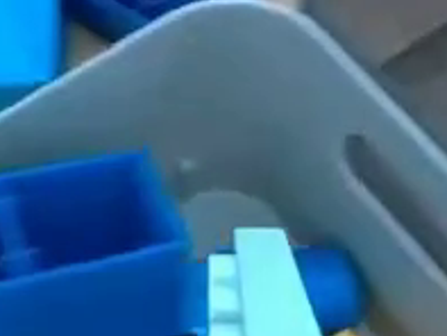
Prompt: i need the depth for the blue block @ x=5, y=291
a) 13 centimeters
b) 19 centimeters
c) 9 centimeters
d) 6 centimeters
Response: a

Prompt: What is the distance between the camera and the point at x=205, y=153?
a) 21 centimeters
b) 10 centimeters
Response: a

Prompt: How far would I have to move to get from the blue block @ x=5, y=291 to the point at x=225, y=19 in a straight line?
a) 8 centimeters
b) 1 centimeter
c) 4 centimeters
d) 2 centimeters
Response: a

Prompt: Pick the farther one: the point at x=427, y=137 or the point at x=252, y=119.
a) the point at x=252, y=119
b) the point at x=427, y=137
Response: a

Prompt: From this vantage point, how far off is the point at x=73, y=248?
a) 16 centimeters
b) 9 centimeters
Response: a

Prompt: Which one is closer up, the point at x=291, y=277 or the point at x=280, y=110?
a) the point at x=280, y=110
b) the point at x=291, y=277
Response: b

